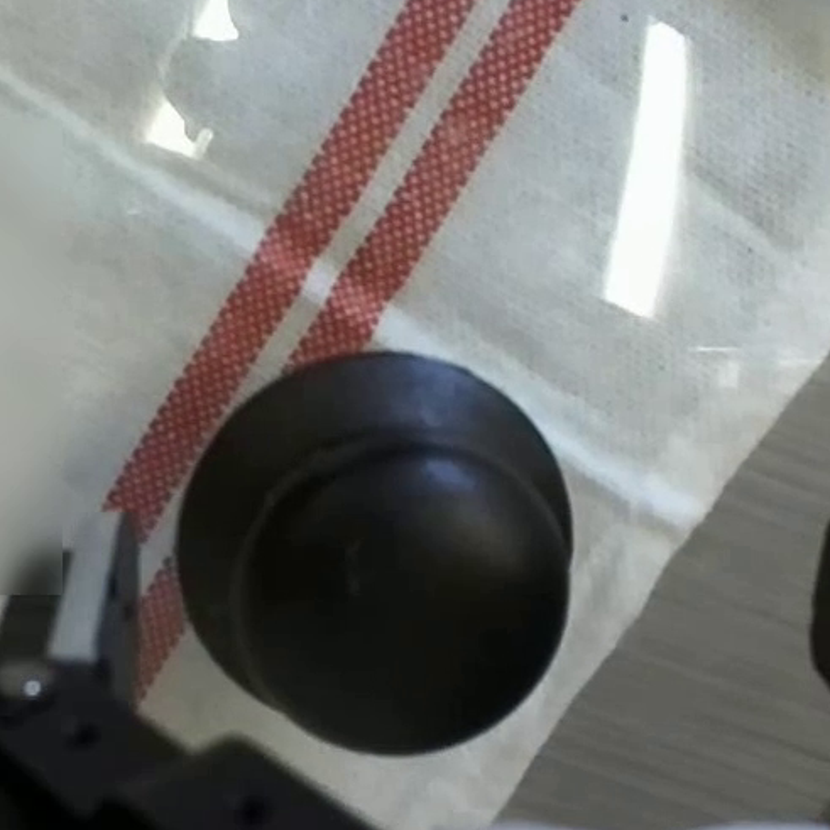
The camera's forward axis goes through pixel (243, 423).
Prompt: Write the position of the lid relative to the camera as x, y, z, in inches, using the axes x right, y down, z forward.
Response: (-0.2, -2.1, 8.0)

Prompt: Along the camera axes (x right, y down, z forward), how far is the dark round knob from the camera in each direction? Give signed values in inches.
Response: (0.7, 0.6, 6.5)

